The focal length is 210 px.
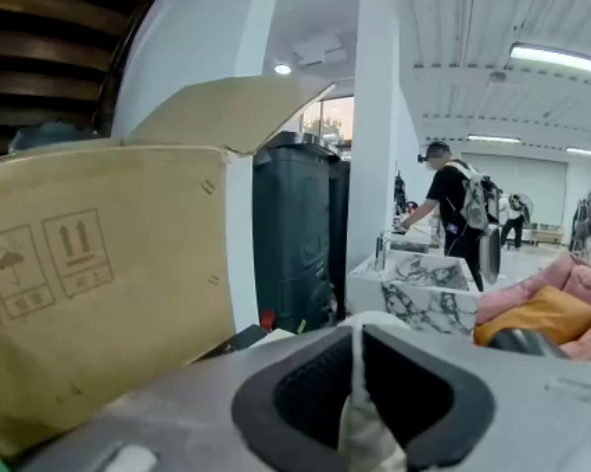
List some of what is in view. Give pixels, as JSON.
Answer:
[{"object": "cream cloth bag", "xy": [369, 450]}]

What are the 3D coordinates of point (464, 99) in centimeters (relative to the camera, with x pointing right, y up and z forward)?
(245.6, 212.1, 211.8)

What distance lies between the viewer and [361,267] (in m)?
0.795

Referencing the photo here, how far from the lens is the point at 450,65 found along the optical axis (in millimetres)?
1625

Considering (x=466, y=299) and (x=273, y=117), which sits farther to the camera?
(x=466, y=299)

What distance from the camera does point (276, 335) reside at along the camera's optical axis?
32.9cm

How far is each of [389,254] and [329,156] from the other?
1.958 ft

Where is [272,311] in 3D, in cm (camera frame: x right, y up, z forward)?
(-10.0, -30.8, 85.6)

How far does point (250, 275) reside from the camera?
2.113 feet

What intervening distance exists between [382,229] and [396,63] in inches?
41.64

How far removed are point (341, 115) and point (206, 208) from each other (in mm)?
4464

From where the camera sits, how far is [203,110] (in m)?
0.394

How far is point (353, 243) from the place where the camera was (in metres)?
1.229

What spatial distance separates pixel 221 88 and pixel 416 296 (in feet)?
2.640

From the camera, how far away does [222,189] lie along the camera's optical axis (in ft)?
0.823

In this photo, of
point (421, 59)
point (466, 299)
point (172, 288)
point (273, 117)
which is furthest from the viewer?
point (421, 59)

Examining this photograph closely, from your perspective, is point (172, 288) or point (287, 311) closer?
point (172, 288)

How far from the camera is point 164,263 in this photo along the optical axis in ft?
0.725
